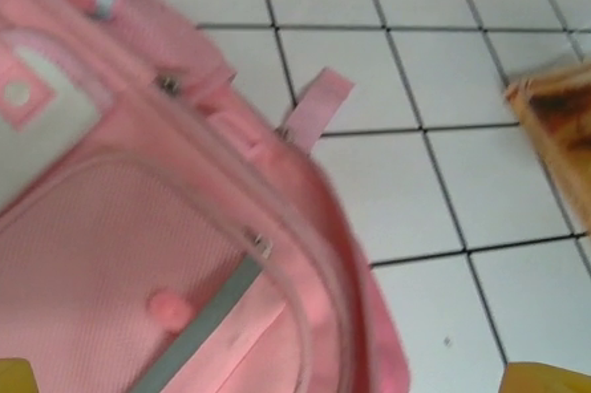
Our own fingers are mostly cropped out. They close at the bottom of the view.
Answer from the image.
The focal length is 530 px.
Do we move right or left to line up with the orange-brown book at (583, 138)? right
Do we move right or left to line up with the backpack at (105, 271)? left
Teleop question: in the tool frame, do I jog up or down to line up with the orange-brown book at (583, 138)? down
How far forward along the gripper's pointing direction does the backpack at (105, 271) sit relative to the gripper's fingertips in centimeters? 11.5 centimeters
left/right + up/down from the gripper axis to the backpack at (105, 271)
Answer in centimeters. 6.8 centimeters to the left, 5.6 centimeters down
